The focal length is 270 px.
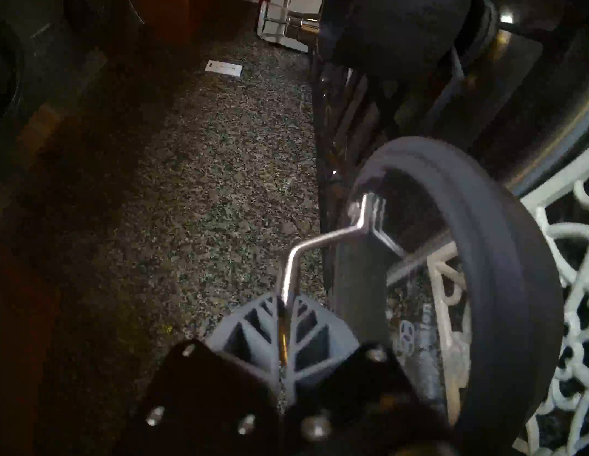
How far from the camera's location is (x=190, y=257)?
467mm

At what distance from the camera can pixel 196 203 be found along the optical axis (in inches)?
20.79

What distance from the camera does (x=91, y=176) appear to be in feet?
1.624

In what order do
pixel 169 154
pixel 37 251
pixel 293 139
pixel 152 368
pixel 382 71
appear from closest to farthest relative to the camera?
1. pixel 382 71
2. pixel 152 368
3. pixel 37 251
4. pixel 169 154
5. pixel 293 139

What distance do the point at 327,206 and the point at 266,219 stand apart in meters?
0.138

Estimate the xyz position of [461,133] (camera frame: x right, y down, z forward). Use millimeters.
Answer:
(133, -74, 200)

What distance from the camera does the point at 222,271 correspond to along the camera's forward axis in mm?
470

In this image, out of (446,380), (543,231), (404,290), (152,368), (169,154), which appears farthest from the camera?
(169,154)

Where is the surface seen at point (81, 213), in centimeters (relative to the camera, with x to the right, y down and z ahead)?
(-40.5, -2.7, 45.2)

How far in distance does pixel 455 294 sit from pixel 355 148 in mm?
258

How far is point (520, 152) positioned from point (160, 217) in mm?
527

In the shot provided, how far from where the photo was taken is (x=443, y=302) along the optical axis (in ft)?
0.674

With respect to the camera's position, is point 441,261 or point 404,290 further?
point 404,290

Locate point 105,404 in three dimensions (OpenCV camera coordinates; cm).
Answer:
(-26.9, 25.5, 31.8)

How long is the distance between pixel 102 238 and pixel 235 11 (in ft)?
3.953

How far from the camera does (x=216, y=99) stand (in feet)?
2.348

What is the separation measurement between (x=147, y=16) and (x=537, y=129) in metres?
1.111

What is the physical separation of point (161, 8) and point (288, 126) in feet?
2.039

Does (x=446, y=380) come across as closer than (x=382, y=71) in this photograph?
Yes

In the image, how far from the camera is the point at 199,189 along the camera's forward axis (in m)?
0.548

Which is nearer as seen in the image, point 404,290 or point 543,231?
point 543,231

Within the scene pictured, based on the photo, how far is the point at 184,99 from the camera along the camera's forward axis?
68.3cm

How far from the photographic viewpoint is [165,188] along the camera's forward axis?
0.527 m
